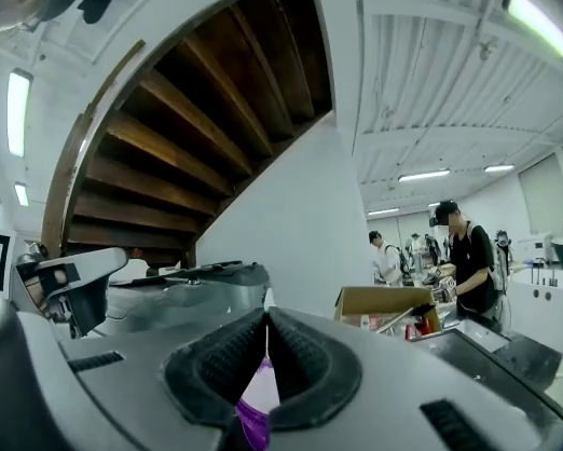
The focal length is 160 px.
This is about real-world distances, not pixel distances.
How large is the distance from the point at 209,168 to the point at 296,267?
3.830ft

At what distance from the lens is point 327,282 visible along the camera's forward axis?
1.45 metres

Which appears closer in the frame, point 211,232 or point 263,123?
point 263,123

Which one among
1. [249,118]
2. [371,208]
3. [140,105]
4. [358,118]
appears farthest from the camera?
[371,208]

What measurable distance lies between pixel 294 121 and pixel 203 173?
1.03m

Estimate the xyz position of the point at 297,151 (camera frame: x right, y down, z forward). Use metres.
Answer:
(0.160, -0.728, 1.526)

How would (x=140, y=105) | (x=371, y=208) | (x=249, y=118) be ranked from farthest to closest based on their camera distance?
(x=371, y=208), (x=249, y=118), (x=140, y=105)

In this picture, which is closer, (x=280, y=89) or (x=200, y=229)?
(x=280, y=89)

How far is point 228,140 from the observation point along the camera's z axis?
1137 millimetres

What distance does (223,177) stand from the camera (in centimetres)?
144.4

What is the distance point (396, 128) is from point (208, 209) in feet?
8.87

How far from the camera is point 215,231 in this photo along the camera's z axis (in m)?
1.66

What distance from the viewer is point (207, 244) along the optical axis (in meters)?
1.68

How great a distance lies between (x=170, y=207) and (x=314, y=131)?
1559mm

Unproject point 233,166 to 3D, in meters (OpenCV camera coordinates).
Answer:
(-0.416, -0.520, 1.343)

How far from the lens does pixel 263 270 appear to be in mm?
1187

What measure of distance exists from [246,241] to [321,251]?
2.420ft

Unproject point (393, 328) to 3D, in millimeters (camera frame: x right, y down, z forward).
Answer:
(558, 501, 640)

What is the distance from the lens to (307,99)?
121.1 centimetres

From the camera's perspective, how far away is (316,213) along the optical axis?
1495 mm

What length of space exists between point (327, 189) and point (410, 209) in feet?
17.77

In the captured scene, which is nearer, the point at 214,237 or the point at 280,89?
the point at 280,89

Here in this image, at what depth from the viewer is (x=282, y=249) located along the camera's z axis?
1.53 m
